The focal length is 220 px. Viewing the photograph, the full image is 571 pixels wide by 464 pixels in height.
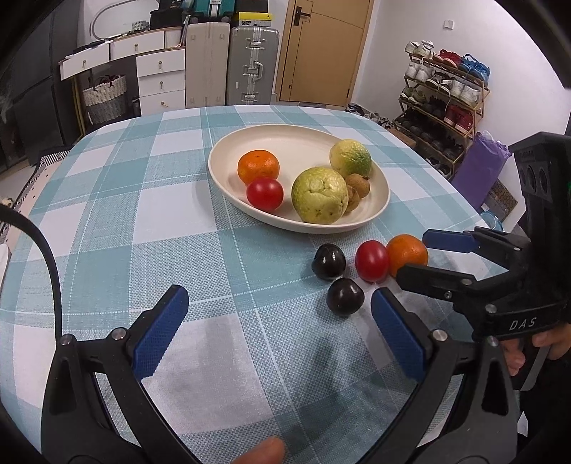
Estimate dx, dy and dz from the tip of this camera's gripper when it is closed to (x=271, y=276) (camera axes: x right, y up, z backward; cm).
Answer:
(-0.6, -0.9, -4.9)

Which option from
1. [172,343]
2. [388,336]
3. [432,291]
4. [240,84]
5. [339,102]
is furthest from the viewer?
[339,102]

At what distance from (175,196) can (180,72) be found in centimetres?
176.5

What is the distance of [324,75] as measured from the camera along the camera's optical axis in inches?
86.81

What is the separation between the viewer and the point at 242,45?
4.192 feet

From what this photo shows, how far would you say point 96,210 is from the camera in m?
0.202

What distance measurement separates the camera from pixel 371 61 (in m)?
2.038

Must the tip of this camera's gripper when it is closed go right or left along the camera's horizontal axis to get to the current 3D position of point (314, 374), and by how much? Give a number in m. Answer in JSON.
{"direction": "right", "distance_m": 0.025}

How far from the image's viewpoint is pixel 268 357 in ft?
0.434

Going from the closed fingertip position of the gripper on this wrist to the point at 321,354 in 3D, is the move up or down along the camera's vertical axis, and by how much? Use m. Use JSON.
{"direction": "down", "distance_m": 0.060}

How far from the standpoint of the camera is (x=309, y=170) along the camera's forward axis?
20.0cm

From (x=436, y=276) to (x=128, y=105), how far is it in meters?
2.313

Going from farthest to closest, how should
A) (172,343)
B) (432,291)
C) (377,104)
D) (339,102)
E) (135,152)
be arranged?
(339,102) > (377,104) > (135,152) > (172,343) > (432,291)

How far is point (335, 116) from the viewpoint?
1.553ft

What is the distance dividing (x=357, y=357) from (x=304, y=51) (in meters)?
2.711

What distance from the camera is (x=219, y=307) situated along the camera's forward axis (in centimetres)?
15.4

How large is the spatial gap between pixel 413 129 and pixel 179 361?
2.129 m

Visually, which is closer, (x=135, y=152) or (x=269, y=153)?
(x=269, y=153)

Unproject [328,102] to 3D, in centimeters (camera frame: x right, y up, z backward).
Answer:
(64.7, 159.4, -251.9)

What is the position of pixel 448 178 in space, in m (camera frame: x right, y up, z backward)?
(1.408, 0.372, -1.400)

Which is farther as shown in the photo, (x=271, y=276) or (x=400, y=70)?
(x=400, y=70)

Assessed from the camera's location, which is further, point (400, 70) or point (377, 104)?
point (377, 104)

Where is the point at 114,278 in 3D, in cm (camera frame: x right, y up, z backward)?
(-15.0, -4.9, -15.3)

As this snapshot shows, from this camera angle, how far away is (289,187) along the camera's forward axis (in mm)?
254

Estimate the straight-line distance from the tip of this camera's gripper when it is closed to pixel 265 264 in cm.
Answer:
5.7

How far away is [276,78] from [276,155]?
7.812ft

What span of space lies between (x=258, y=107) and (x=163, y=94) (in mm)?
1587
